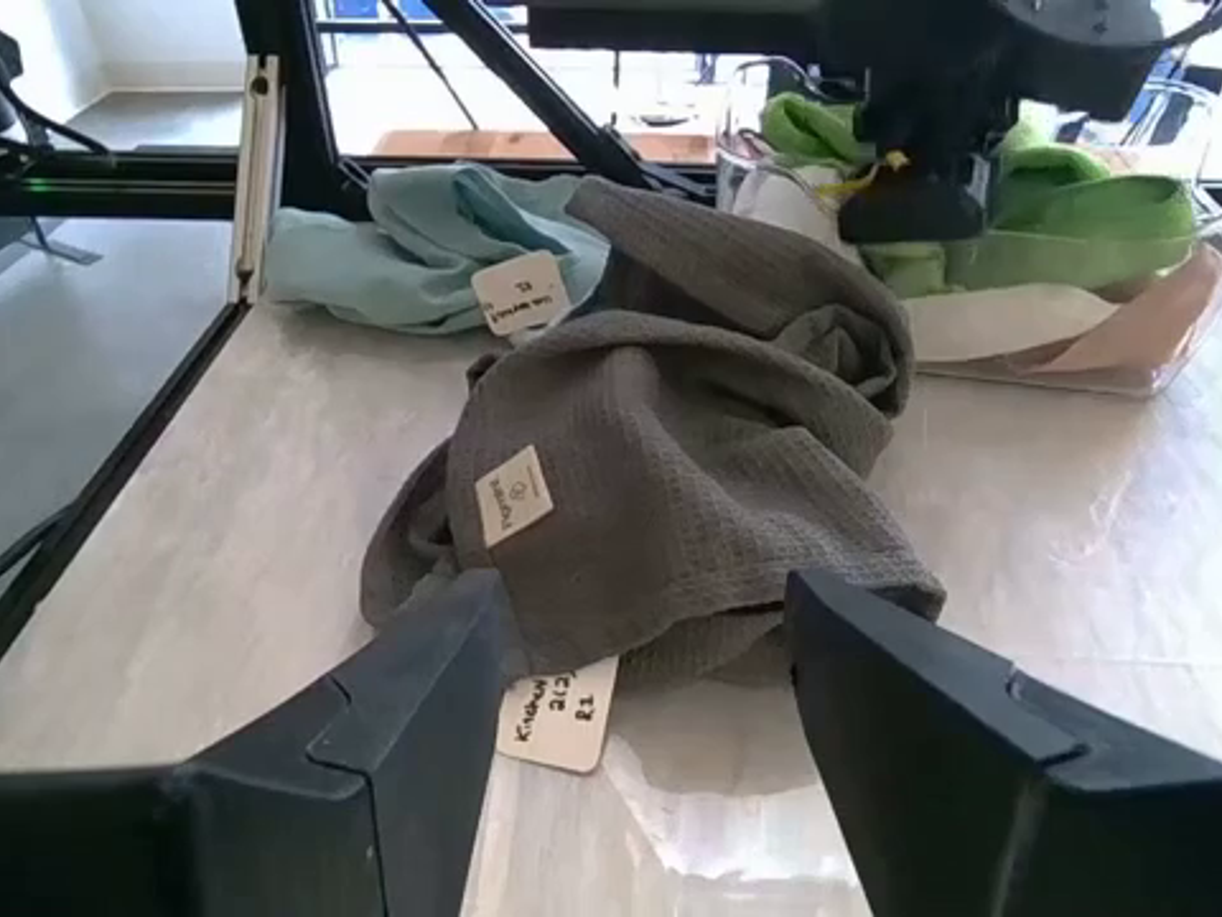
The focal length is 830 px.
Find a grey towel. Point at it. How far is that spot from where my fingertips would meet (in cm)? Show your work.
Where the fingertips would meet: pixel (655, 605), depth ≈ 10.9 cm
Grey towel: pixel (703, 398), depth ≈ 29.6 cm
Ahead = object depth - fingertip depth = 29.6 - 10.9 = 18.7 cm
Right of the fingertips ≈ 3.5 cm
Down from the fingertips ≈ -4.2 cm
Straight-line distance = √(ahead² + right² + down²) = √(18.7² + 3.5² + (-4.2)²) = 19.5 cm
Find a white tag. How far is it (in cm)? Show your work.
Position in the image: (523, 296)
Edges: (481, 307), (561, 280)
Apparent size = √((561 - 481)² + (307 - 280)²) = 84 px
Actual size ≈ 4.2 cm
Distance = focal length × actual size / apparent size = 830 × 4.2 / 84 = 41.5 cm
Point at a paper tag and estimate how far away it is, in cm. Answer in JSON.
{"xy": [512, 492], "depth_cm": 28.8}
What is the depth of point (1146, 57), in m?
0.28
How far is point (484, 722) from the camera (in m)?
0.09
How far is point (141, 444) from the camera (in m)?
0.38
